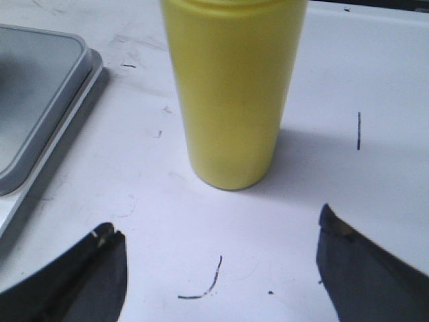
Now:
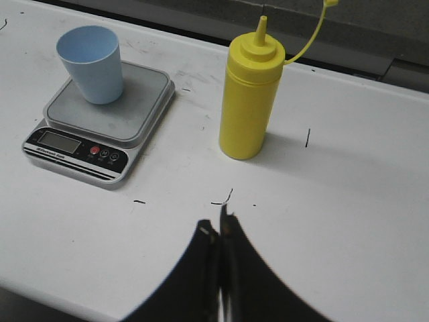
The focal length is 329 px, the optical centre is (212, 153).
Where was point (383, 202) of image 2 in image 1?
out of view
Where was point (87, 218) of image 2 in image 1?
out of view
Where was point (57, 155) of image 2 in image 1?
out of view
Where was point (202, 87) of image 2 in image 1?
[157, 58]
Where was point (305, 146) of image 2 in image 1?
[357, 148]
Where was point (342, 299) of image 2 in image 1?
out of view
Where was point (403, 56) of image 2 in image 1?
out of view
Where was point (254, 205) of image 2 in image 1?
[270, 293]
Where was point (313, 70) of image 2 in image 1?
[347, 10]
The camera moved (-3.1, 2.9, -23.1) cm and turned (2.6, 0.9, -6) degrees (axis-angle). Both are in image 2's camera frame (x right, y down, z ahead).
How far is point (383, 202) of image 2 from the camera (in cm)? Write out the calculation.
In image 1: out of view, so can't triangulate
Depth by eye ≈ 43.7 cm
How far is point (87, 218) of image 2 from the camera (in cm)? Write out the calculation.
In image 1: out of view, so can't triangulate
Depth by eye ≈ 40.5 cm
